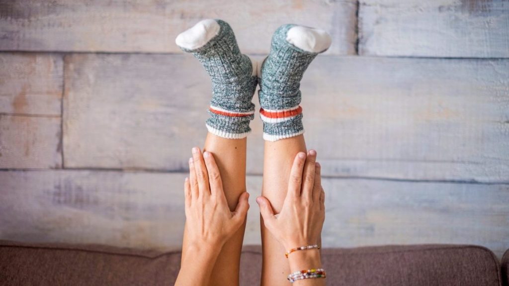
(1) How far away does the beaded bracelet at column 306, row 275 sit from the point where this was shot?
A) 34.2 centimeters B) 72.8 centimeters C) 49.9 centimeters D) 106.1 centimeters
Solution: D
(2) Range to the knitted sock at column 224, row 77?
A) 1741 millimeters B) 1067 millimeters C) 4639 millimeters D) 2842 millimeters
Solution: B
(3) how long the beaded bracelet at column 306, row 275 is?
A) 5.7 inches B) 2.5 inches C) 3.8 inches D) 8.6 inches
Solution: B
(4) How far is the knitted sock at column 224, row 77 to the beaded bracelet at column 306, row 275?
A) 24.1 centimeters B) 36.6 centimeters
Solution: B
